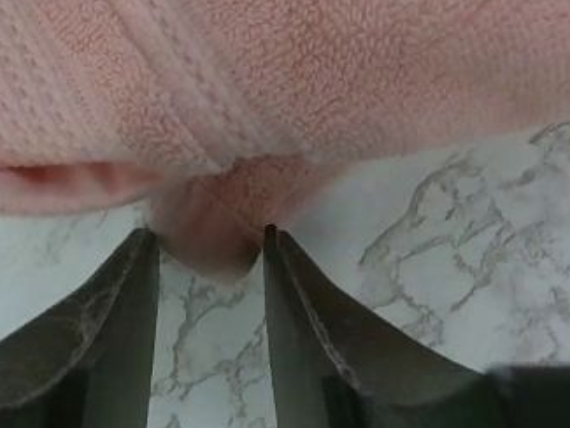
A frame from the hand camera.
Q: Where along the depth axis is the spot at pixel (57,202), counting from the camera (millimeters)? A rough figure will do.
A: 120 mm.
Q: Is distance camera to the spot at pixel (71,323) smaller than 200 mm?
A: Yes.
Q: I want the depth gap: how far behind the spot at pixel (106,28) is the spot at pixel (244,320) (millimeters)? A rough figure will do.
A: 52 mm.
